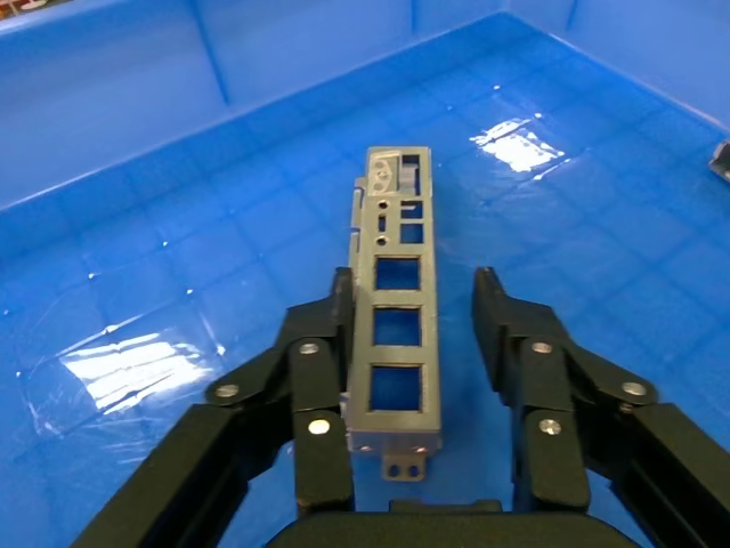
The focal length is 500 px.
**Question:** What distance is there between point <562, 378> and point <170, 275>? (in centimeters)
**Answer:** Close to 17.2 cm.

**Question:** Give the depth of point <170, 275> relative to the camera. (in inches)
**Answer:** Depth: 8.7 in.

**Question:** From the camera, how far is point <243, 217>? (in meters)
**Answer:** Looks like 0.237 m.

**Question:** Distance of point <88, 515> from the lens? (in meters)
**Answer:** The camera is 0.163 m from point <88, 515>.

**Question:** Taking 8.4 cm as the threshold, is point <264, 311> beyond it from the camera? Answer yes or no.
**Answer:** yes

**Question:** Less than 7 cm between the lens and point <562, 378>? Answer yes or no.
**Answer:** no

